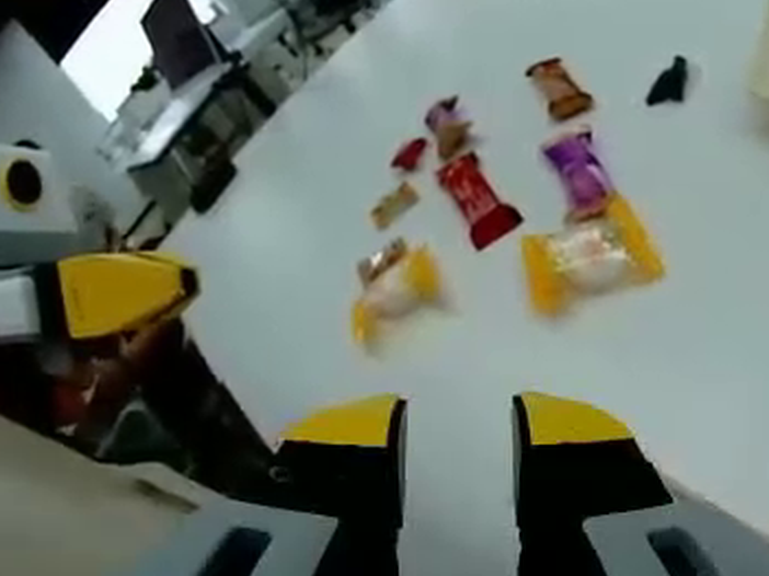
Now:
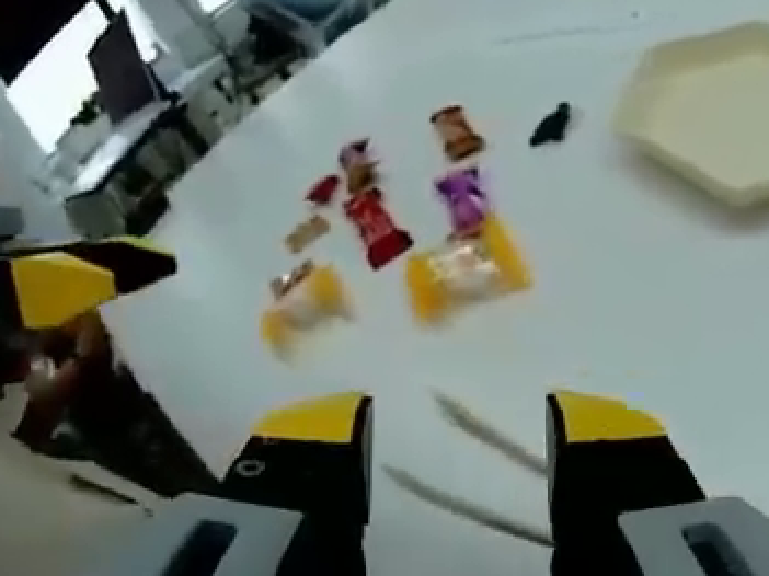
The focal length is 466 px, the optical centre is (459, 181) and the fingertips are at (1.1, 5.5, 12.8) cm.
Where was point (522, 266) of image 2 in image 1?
[653, 252]
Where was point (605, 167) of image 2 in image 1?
[733, 135]
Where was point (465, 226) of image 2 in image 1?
[586, 204]
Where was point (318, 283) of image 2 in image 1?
[413, 268]
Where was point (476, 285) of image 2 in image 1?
[605, 277]
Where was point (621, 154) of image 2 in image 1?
[749, 120]
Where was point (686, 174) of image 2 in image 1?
out of view
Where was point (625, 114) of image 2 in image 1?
[758, 75]
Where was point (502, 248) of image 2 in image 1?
[632, 232]
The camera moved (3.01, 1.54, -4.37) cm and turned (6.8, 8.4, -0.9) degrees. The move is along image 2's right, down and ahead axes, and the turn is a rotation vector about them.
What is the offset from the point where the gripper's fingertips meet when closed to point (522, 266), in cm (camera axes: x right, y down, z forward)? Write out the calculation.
In image 1: (653, 252)
Lens distortion: too large to triangulate
Estimated depth ~ 28.4 cm
Right of the camera = (x - centre x) * depth / focal length = (522 - 459) * 28.4 / 466 = 3.8 cm
Down from the camera = (y - centre y) * depth / focal length = (266 - 181) * 28.4 / 466 = 5.2 cm
From the fingertips = (right, down, depth) - fingertips = (3.8, 5.2, 28.4) - (1.1, 5.5, 12.8) = (2.7, -0.3, 15.6) cm
Would the fingertips close on that exact spot? no
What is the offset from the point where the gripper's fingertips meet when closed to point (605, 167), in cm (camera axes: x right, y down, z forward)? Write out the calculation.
In image 1: (733, 135)
Lens distortion: too large to triangulate
Estimated depth ~ 32.8 cm
Right of the camera ~ 10.7 cm
Down from the camera ~ -1.0 cm
From the fingertips = (right, down, depth) - fingertips = (10.7, -1.0, 32.8) - (1.1, 5.5, 12.8) = (9.6, -6.5, 20.0) cm
Would the fingertips close on that exact spot? no
